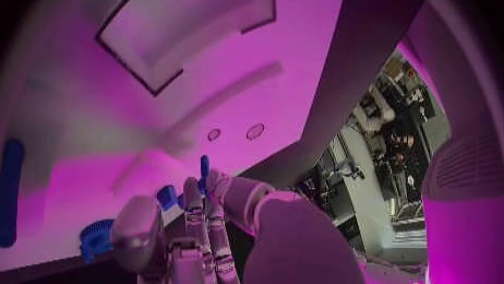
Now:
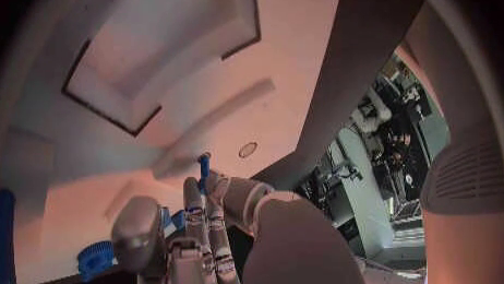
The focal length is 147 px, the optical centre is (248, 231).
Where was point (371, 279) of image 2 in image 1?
[371, 275]
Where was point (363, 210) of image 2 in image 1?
[364, 209]
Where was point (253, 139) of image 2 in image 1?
[261, 120]
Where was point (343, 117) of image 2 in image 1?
[347, 108]
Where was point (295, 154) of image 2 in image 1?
[299, 144]
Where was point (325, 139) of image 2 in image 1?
[329, 131]
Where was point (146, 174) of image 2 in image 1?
[156, 146]
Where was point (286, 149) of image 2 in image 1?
[291, 136]
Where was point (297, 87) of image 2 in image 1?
[305, 72]
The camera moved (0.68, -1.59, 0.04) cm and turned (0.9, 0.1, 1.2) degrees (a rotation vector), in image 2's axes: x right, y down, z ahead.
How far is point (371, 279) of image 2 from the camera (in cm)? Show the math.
Match in image 1: (371, 275)
Lens distortion: too large to triangulate
Depth by eye ≈ 36.3 cm
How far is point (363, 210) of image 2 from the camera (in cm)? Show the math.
Match in image 1: (364, 209)
Lens distortion: too large to triangulate
Depth by eye ≈ 228.8 cm
